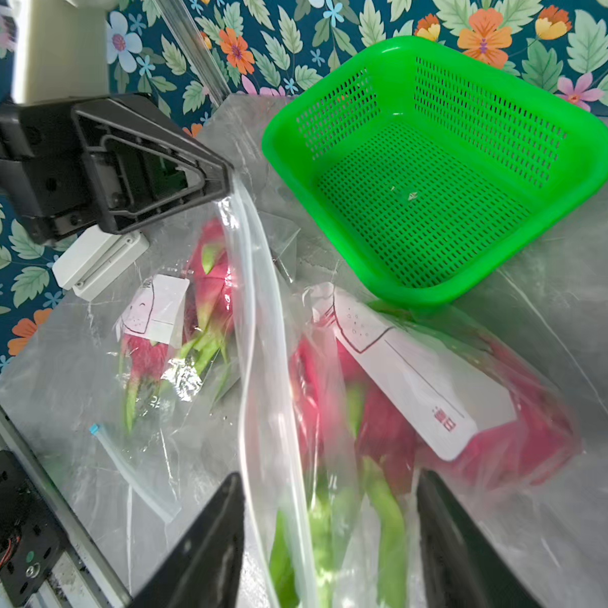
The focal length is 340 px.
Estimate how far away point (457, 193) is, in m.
0.446
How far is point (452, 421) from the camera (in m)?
0.181
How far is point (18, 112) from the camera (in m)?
0.153
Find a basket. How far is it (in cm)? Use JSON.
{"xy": [432, 159], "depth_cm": 48.6}
